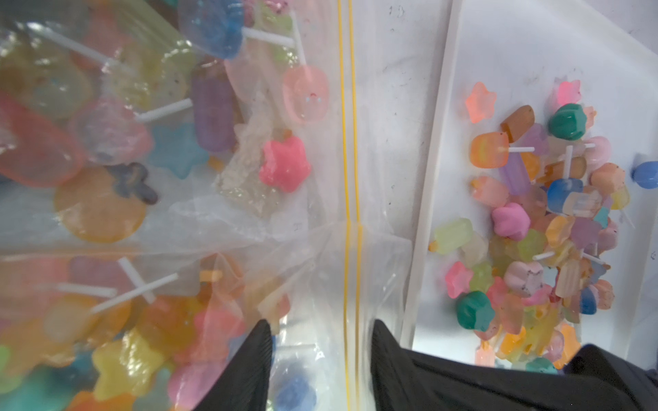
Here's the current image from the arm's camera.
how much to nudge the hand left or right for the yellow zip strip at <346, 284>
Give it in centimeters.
1.2 to the right
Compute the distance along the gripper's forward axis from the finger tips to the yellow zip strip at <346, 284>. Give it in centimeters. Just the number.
3.1
